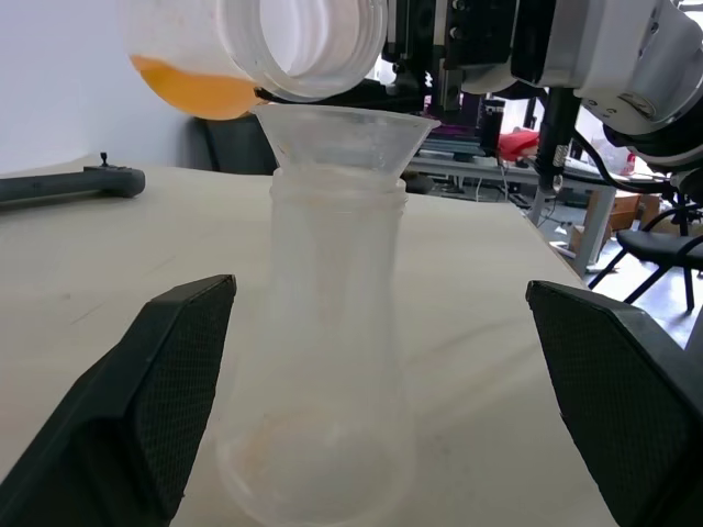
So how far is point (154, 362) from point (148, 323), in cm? About 1.0 cm, straight-line.
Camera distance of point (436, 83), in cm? Estimated at 20.3 cm.
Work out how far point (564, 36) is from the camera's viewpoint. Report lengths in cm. Looks like 18.8 cm.
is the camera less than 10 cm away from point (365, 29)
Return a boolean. False
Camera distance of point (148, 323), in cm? It's 7.0 cm away.
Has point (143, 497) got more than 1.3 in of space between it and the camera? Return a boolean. True
